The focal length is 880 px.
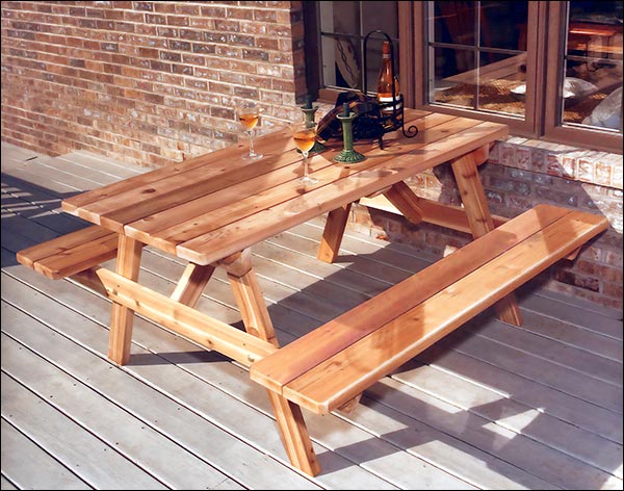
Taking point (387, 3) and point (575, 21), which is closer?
point (575, 21)

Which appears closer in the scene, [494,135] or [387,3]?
[494,135]

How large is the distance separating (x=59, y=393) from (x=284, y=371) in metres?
1.22

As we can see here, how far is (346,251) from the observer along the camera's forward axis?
436 centimetres

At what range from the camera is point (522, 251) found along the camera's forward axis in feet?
10.4

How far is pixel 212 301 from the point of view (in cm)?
400

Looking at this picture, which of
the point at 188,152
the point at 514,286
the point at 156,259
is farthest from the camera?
the point at 188,152

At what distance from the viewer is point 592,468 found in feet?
8.90

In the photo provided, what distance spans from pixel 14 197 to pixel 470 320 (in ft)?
10.8

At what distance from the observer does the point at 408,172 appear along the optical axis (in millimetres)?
3174

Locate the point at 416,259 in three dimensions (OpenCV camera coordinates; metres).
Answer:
(0.50, 0.07, 4.23)

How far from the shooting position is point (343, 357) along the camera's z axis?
2547 millimetres

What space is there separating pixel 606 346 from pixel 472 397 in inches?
25.2

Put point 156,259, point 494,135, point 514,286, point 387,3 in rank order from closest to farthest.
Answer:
1. point 514,286
2. point 494,135
3. point 156,259
4. point 387,3

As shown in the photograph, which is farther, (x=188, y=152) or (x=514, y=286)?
(x=188, y=152)

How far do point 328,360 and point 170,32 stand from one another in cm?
317

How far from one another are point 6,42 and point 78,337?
12.3 feet

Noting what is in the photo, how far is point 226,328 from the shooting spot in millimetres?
2918

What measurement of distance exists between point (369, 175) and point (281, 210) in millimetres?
418

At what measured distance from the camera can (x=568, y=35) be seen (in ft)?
11.8

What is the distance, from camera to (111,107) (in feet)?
19.4

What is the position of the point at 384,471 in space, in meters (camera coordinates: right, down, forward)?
(0.23, 0.71, 2.76)

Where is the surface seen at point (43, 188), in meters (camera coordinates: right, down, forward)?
(-1.76, -0.37, 5.76)
